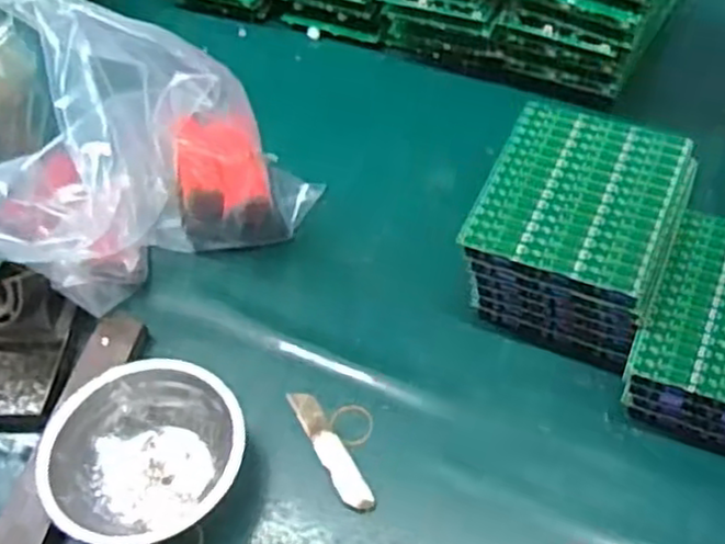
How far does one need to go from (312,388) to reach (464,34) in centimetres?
36.2

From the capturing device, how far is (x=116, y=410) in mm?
526

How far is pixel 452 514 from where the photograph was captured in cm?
48.1

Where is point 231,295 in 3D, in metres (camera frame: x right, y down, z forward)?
(-0.101, 0.020, 0.617)

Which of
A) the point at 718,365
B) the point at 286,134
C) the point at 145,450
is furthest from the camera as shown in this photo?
the point at 286,134

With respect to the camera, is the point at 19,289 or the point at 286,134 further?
the point at 286,134

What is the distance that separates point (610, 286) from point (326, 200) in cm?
26.0

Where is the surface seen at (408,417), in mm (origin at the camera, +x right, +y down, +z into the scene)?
(32, 101, 526)

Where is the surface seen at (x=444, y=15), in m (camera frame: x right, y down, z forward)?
(0.074, -0.221, 0.711)

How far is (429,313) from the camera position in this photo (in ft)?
1.926

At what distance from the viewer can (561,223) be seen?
0.529 m

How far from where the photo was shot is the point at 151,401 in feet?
1.742

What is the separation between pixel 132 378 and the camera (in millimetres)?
526

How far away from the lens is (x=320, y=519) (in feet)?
1.603

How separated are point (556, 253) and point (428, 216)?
15.6 cm

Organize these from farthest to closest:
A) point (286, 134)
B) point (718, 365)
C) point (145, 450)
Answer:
point (286, 134) → point (145, 450) → point (718, 365)

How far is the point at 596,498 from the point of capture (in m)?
0.479

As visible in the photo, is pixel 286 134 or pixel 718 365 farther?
pixel 286 134

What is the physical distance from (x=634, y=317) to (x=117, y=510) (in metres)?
0.360

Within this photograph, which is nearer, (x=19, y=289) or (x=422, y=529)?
(x=422, y=529)

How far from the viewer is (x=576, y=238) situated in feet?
1.709

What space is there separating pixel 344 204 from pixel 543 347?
0.207m

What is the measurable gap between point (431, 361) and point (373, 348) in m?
0.046
